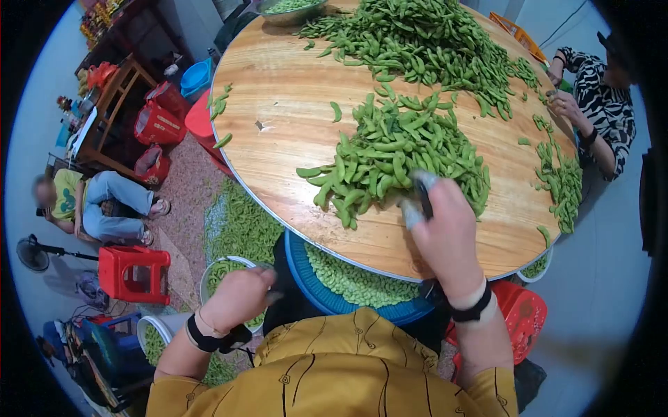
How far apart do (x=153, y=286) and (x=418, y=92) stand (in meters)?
1.714

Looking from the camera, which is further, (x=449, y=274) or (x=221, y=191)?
(x=221, y=191)

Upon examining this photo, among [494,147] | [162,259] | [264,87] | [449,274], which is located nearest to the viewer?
[449,274]

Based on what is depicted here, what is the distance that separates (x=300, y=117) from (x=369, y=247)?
0.258 m

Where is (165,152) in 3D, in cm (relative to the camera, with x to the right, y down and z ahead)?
(-136.0, -41.3, 133.5)

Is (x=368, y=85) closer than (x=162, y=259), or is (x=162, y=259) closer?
(x=368, y=85)

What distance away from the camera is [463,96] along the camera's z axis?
361 millimetres

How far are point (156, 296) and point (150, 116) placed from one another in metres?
1.251

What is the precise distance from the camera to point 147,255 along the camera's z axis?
0.985m

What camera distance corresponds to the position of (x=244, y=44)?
0.469 m

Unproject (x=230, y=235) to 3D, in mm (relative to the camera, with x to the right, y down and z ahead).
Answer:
(-584, 188, 1137)

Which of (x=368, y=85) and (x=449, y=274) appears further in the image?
(x=368, y=85)

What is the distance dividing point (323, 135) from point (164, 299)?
1556 mm

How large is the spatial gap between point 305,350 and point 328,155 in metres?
0.322

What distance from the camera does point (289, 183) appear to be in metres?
0.342

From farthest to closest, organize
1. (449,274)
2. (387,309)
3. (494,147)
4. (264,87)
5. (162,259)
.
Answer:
(162,259) → (387,309) → (264,87) → (494,147) → (449,274)

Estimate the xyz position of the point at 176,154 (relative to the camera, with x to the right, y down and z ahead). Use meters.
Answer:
(-1.228, -0.381, 1.344)

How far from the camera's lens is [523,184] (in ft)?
1.000

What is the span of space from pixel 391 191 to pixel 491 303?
0.219m

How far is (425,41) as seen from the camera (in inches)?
13.22

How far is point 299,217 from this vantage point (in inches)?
12.86

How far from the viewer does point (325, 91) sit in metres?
0.382

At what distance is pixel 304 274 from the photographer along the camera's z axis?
18.33 inches
